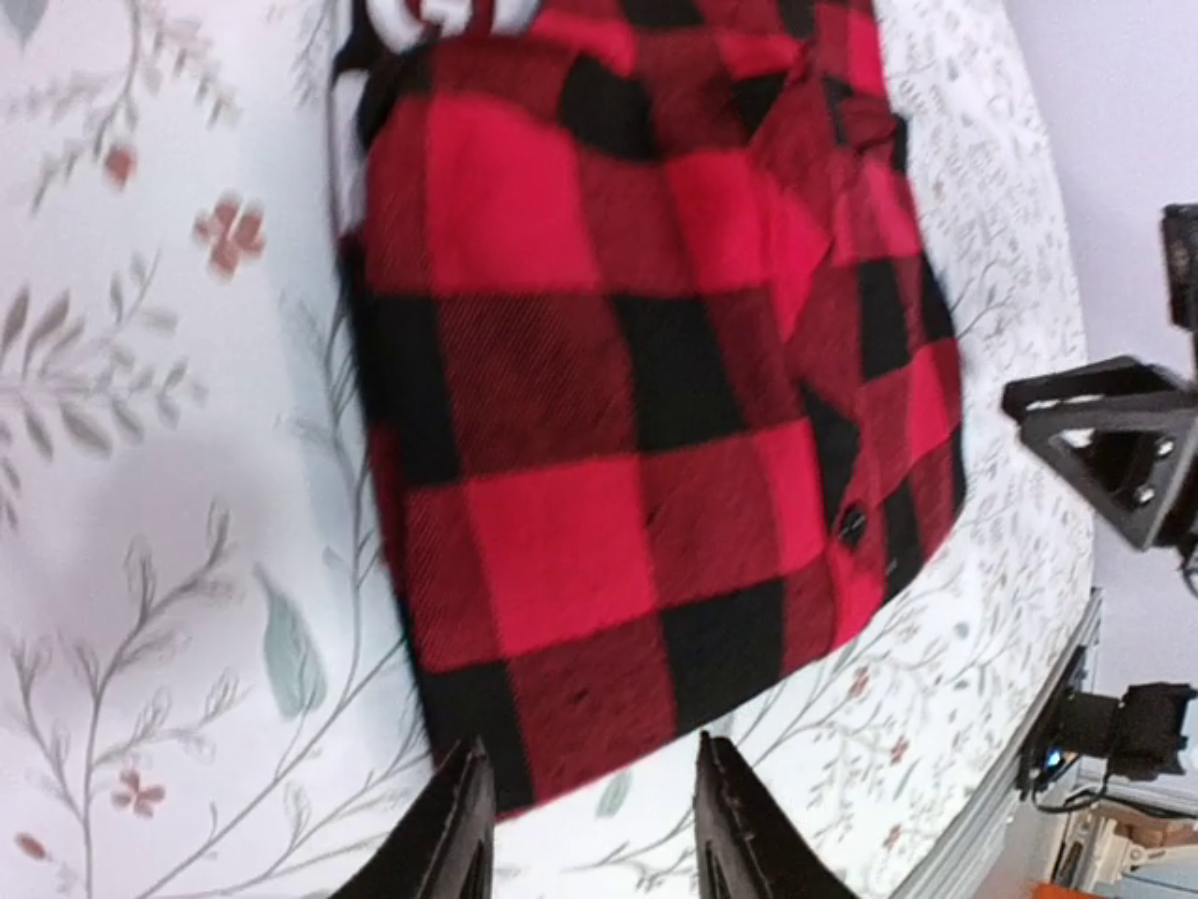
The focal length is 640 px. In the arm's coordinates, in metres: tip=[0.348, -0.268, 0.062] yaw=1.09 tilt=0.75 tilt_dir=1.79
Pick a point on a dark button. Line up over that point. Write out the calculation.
Dark button: pixel (854, 519)
Going straight down, the gripper lands at: (478, 683)
Offset right in the picture ~ 0.116 m
Offset up in the picture ~ 0.029 m
Picture right, in the arm's axes = (cos(yaw), sin(yaw)) = (cos(1.09), sin(1.09)) = (0.462, 0.887)
Picture up, in the arm's axes = (-sin(yaw), cos(yaw)) = (-0.887, 0.462)
Move = offset right * picture right + offset up * picture up = 0.116 * (0.462, 0.887) + 0.029 * (-0.887, 0.462) = (0.028, 0.116) m
New position = tip + move = (0.348, -0.268) + (0.028, 0.116) = (0.376, -0.152) m
Length of the move = sqrt(0.028**2 + 0.116**2) = 0.119 m
Already lined up (within 0.02 m)? 0.119 >= 0.02, so no
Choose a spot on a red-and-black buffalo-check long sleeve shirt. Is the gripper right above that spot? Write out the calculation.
Red-and-black buffalo-check long sleeve shirt: pixel (659, 360)
Going straight down, the gripper lands at: (478, 683)
Offset right in the picture ~ 0.044 m
Offset up in the picture ~ 0.071 m
Picture right, in the arm's axes = (cos(yaw), sin(yaw)) = (cos(1.09), sin(1.09)) = (0.462, 0.887)
Picture up, in the arm's axes = (-sin(yaw), cos(yaw)) = (-0.887, 0.462)
Move = offset right * picture right + offset up * picture up = 0.044 * (0.462, 0.887) + 0.071 * (-0.887, 0.462) = (-0.043, 0.072) m
New position = tip + move = (0.348, -0.268) + (-0.043, 0.072) = (0.305, -0.196) m
Length of the move = sqrt((-0.043)**2 + 0.072**2) = 0.084 m
Lined up (within 0.02 m)? 0.084 >= 0.02, so no
